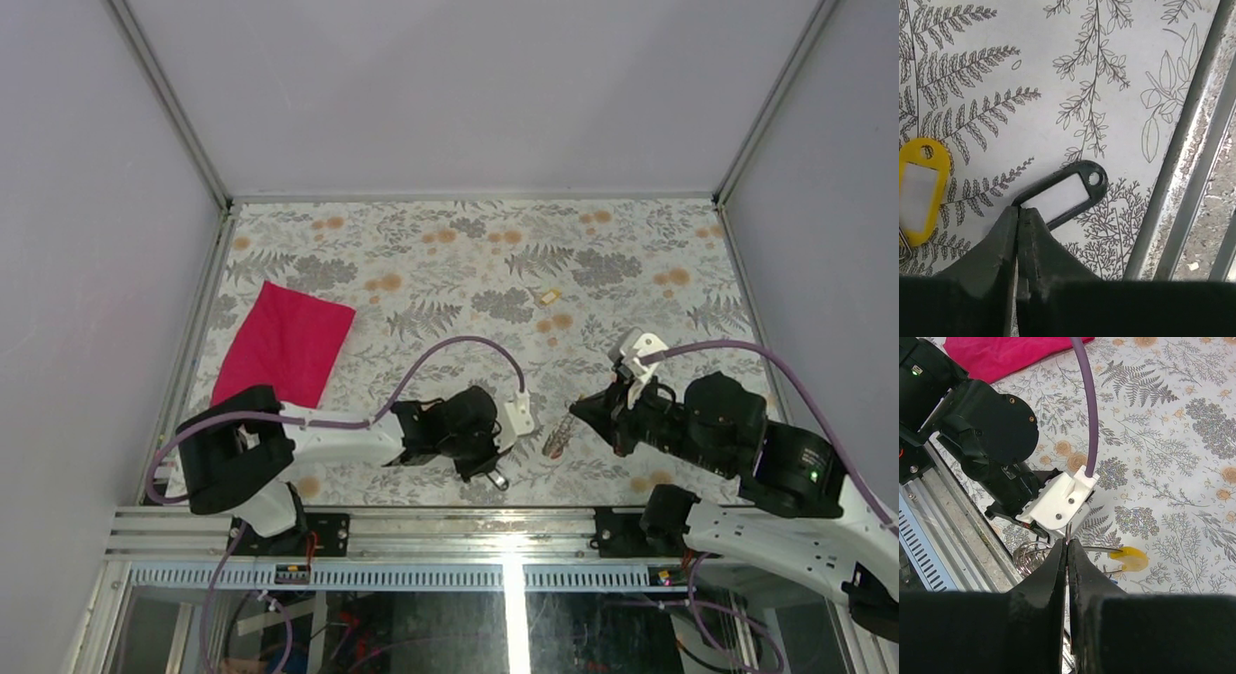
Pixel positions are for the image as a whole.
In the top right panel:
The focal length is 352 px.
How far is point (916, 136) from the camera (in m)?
0.148
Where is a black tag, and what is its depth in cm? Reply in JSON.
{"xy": [1063, 193], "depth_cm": 16.0}
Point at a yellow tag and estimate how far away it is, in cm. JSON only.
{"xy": [916, 190], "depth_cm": 15.0}
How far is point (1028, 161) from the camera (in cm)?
15.6
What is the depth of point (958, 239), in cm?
15.8
